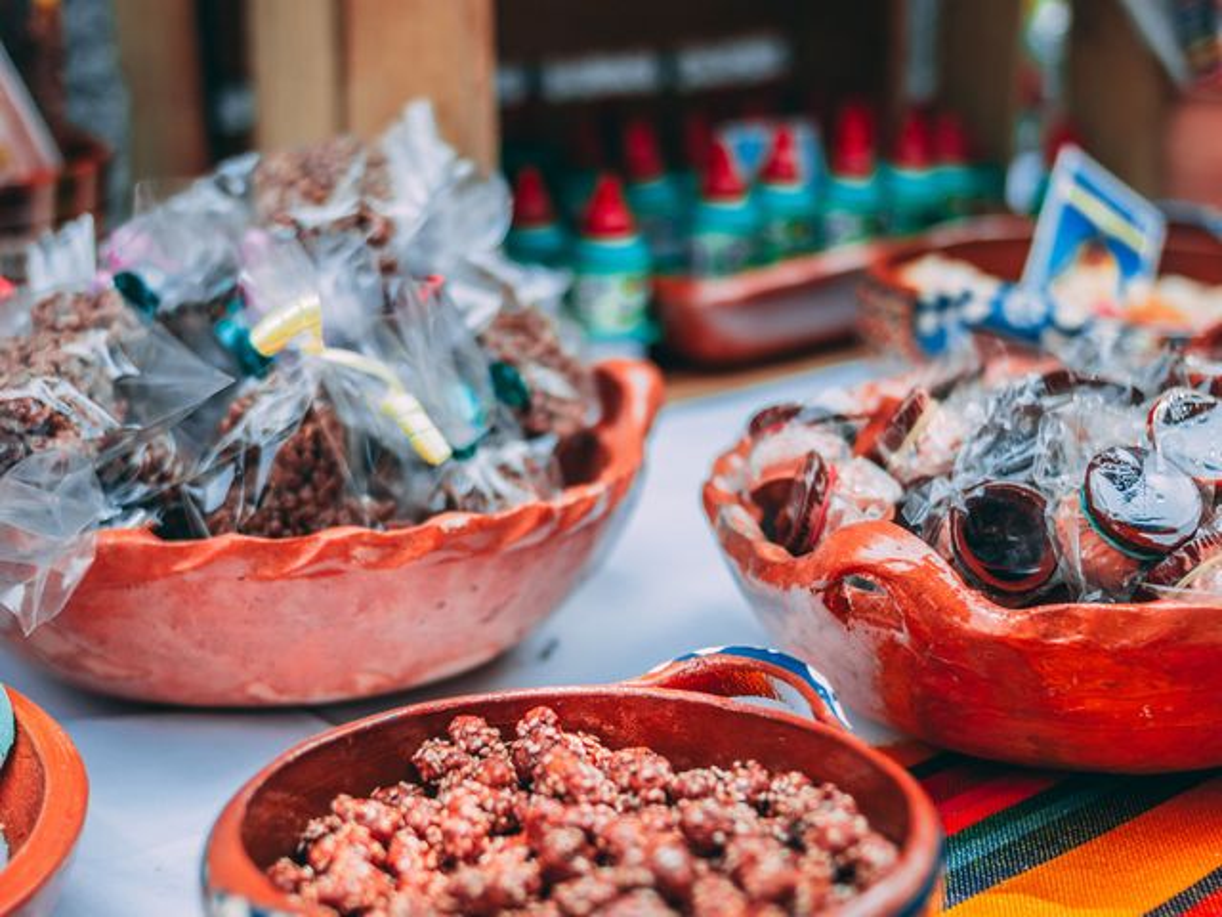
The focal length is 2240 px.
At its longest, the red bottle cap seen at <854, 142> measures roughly 5 cm.
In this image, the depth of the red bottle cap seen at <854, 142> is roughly 144 cm.
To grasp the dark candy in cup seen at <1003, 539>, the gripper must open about 4 cm.
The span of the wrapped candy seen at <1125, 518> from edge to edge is 4 cm.
